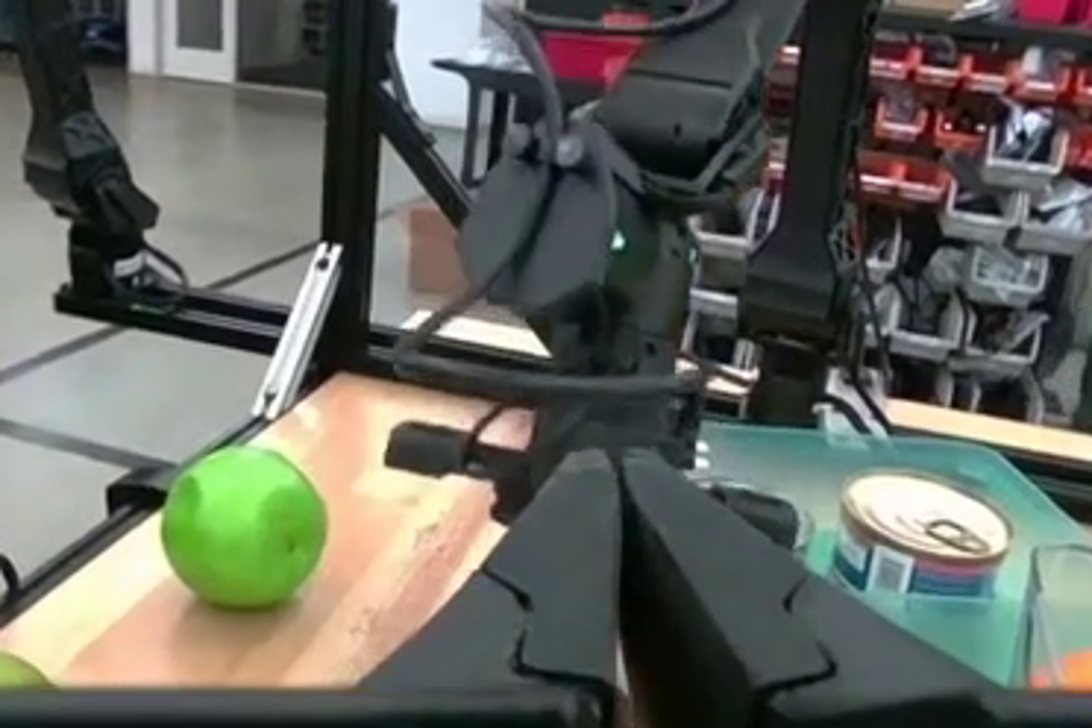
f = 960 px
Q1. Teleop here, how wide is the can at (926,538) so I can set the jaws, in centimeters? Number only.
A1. 8.1

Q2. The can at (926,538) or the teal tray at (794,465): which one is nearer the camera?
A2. can

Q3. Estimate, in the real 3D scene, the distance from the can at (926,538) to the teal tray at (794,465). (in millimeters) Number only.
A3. 145

